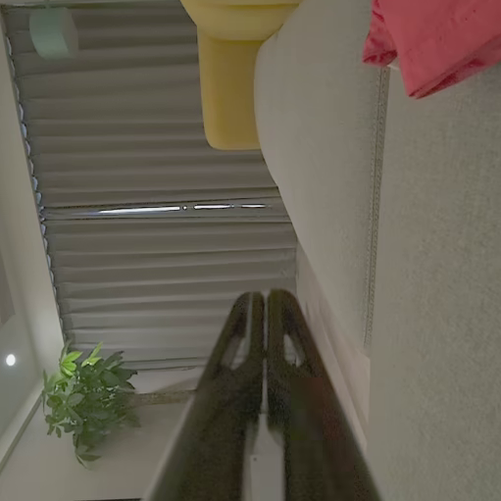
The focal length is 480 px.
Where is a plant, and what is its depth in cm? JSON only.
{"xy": [87, 391], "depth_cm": 333.7}
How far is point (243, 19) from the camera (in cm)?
156.3
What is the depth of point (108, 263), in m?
3.932
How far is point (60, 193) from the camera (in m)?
3.704
